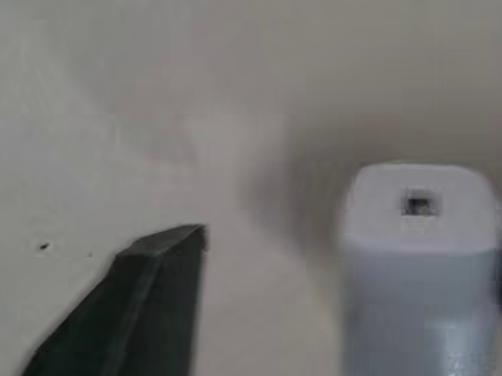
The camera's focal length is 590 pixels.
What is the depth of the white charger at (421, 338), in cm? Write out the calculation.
Physical span: about 2.3 cm
Edge pixels: (345, 338), (493, 338)
Span in the image = 493 - 345 = 148 px
Distance from the camera = focal length * physical span / span in the image = 590 * 2.3 / 148 = 9.2 cm
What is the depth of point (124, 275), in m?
0.077
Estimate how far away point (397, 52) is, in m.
0.104
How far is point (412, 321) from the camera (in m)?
0.089
